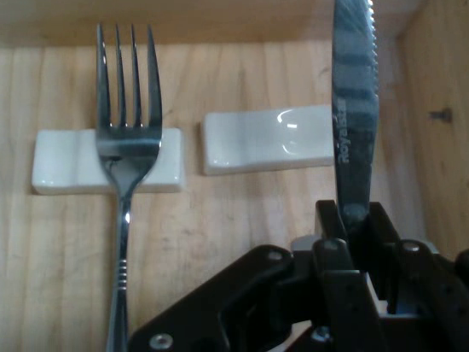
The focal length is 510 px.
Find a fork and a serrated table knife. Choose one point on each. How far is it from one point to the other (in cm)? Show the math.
Fork: pixel (127, 147), depth: about 26.9 cm
Serrated table knife: pixel (353, 79), depth: about 16.5 cm
Gap across the image: about 10.1 cm
Depth gap = 26.9 - 16.5 = 10.4 cm
Straight-line distance = sqrt(gap across the image^2 + depth gap^2) = sqrt(10.1^2 + 10.4^2) = 14.5 cm
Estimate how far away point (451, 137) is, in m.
0.266
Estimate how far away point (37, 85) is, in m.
0.299
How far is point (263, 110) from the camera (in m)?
0.304
